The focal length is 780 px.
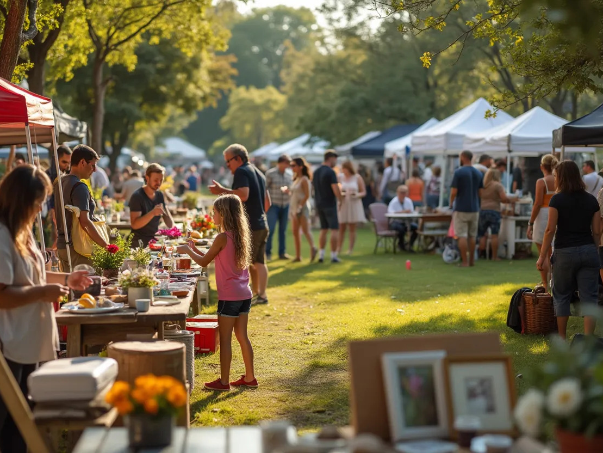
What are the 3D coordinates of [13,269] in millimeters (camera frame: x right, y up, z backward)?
(-1432, -212, -3880)

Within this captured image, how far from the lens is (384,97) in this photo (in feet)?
104

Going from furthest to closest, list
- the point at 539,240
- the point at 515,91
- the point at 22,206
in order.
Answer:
the point at 539,240
the point at 515,91
the point at 22,206

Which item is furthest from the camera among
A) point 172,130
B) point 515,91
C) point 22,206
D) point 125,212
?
point 172,130

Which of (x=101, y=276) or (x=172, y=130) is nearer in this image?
(x=101, y=276)

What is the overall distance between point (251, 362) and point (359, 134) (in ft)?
88.2

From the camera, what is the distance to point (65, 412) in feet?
12.0

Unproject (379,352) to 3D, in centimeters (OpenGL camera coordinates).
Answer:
(33, -53, -332)

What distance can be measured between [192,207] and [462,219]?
6.54m

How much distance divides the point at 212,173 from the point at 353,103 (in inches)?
1395

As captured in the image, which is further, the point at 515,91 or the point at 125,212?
the point at 125,212

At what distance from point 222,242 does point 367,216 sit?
2131 centimetres

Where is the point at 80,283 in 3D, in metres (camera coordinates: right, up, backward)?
(-1.22, -0.31, -4.32)

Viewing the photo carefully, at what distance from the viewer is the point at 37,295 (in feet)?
12.7

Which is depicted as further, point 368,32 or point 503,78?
point 368,32

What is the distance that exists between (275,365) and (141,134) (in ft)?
142

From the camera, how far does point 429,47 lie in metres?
31.6

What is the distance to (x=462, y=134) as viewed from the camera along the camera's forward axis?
1791 cm

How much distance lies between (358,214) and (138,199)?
817 cm

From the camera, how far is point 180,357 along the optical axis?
455 centimetres

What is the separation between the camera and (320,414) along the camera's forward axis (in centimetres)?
582

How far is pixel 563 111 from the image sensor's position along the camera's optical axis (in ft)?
93.2

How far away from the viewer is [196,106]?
30.3 m
